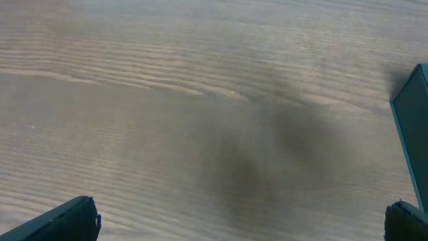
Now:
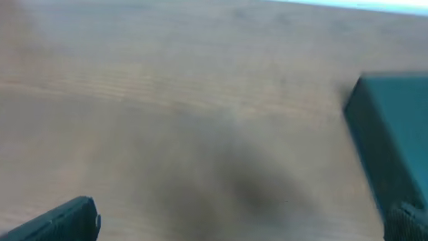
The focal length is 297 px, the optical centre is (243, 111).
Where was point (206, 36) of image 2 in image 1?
[239, 11]
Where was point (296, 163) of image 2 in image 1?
[334, 163]
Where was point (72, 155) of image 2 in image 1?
[103, 147]
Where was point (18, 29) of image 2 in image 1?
[48, 8]
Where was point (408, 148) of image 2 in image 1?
out of view
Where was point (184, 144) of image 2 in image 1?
[213, 138]
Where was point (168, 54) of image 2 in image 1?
[198, 33]
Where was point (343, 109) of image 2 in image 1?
[391, 101]
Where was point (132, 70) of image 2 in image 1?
[160, 53]
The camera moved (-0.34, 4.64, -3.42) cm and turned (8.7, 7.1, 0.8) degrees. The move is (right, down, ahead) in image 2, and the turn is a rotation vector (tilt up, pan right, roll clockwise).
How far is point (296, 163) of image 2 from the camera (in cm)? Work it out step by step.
In image 1: (334, 163)
Lens distortion: small
Corrected for the turn = (334, 163) rotated by (-8.7, -7.1, -0.8) degrees = (299, 208)
Shift in y = 208 - 163 = 45 px
Pixels from centre = 208 - 111 = 97 px
Depth = (focal length * move down - pixels from centre * move ahead) / shift = (297 * 4.64 - 97 * (-3.42)) / 45 = (1378.08 - (-331.74)) / 45 = 1709.82 / 45 = 38.0 cm
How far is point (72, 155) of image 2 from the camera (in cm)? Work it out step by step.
In image 1: (103, 147)
Lens distortion: small
Corrected for the turn = (103, 147) rotated by (-8.7, -7.1, -0.8) degrees = (50, 201)
Shift in y = 201 - 155 = 46 px
Pixels from centre = 201 - 111 = 90 px
Depth = (focal length * move down - pixels from centre * move ahead) / shift = (297 * 4.64 - 90 * (-3.42)) / 46 = (1378.08 - (-307.8)) / 46 = 1685.88 / 46 = 36.6 cm
